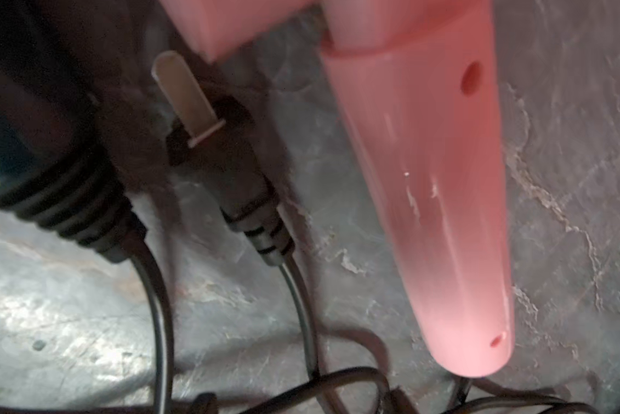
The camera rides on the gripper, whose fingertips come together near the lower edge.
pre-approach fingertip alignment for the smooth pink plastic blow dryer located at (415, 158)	0.02 m to the right, 0.06 m up
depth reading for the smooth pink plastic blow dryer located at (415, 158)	0.08 m
